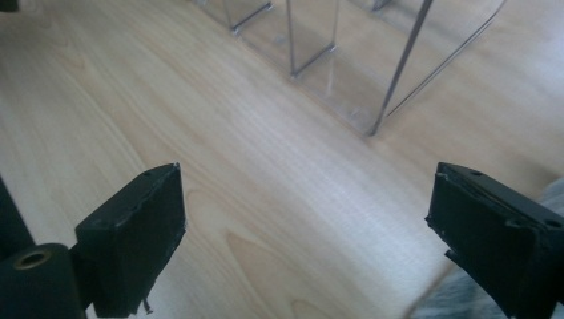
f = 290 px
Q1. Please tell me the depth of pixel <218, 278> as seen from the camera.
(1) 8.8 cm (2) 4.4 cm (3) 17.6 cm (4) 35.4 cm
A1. (3)

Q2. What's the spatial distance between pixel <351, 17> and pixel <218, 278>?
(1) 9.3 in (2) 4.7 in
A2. (1)

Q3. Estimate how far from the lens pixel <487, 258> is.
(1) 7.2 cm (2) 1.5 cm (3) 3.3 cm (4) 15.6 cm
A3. (1)

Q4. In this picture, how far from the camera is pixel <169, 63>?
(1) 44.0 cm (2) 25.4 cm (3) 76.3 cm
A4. (2)

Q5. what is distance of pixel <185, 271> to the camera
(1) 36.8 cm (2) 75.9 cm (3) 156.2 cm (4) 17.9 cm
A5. (4)

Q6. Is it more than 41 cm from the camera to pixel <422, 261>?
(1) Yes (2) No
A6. (2)

